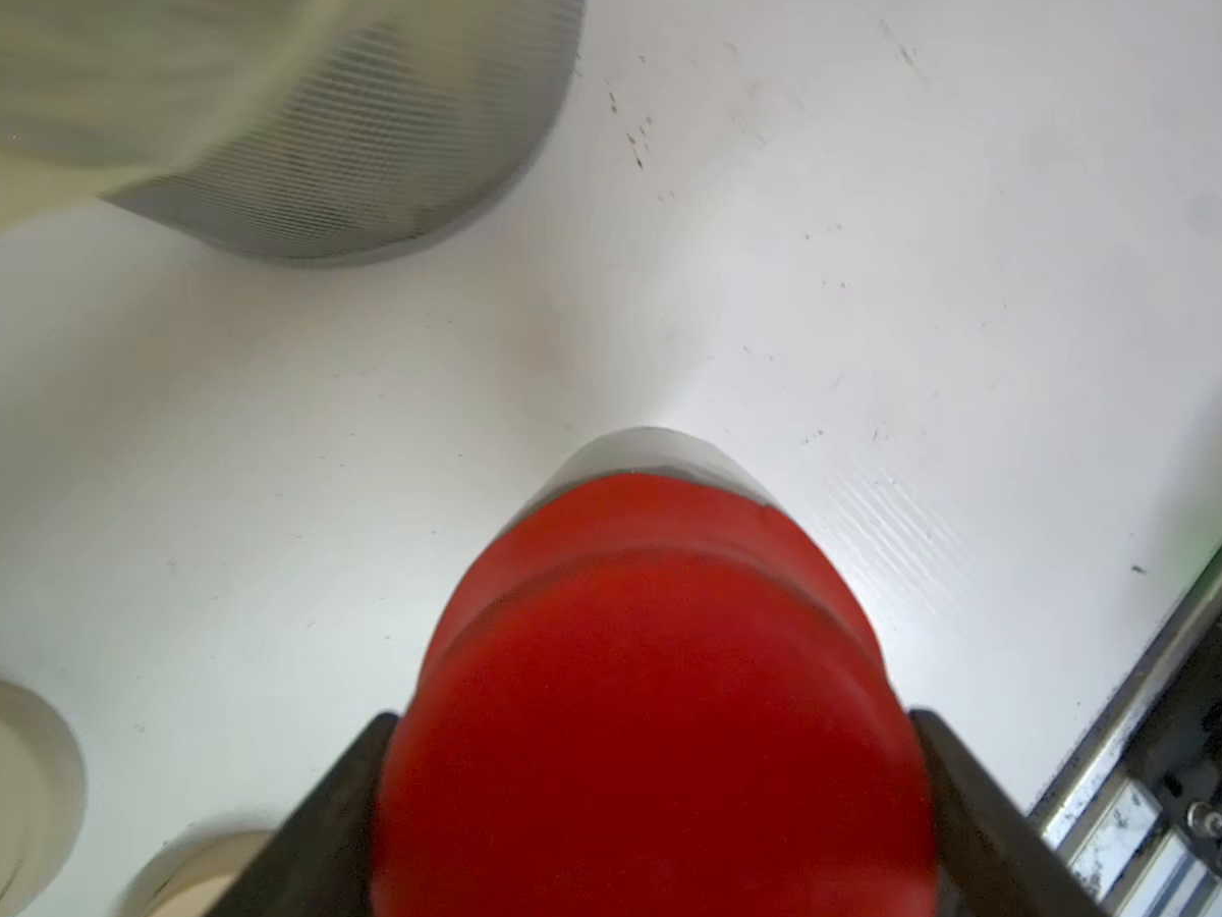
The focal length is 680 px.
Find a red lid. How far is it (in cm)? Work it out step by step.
Location: (654, 784)
Edges: (400, 723), (908, 723)
Span in pixels = 908 - 400 = 508 px
Real span ~ 5.6 cm
Depth = focal length * real span / span in pixels = 680 * 5.6 / 508 = 7.5 cm
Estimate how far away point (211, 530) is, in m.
0.258
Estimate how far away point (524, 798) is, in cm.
6.9
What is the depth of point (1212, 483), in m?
0.332
